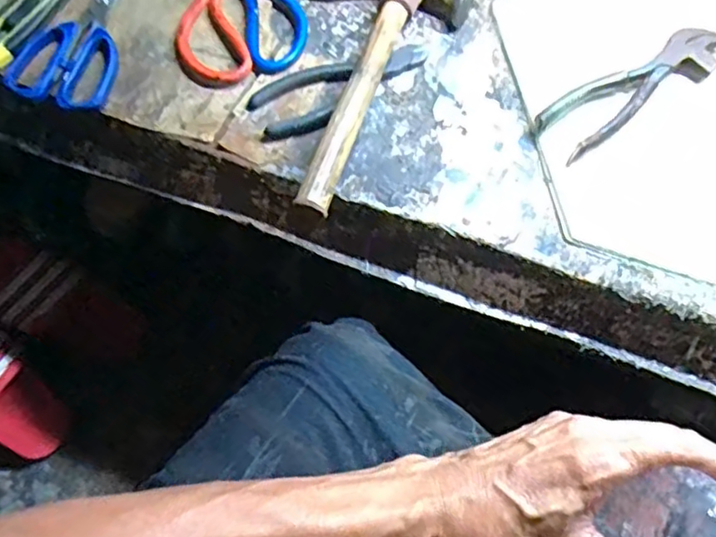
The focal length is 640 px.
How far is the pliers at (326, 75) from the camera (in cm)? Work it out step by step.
Opposite edges: (249, 110), (426, 44)
Actual span across the line of sight: about 15.5 cm
Span in pixels = sqrt((426 - 249)^2 + (110 - 44)^2) = 189 px
Depth = focal length * actual span / span in pixels = 640 * 15.5 / 189 = 52.5 cm
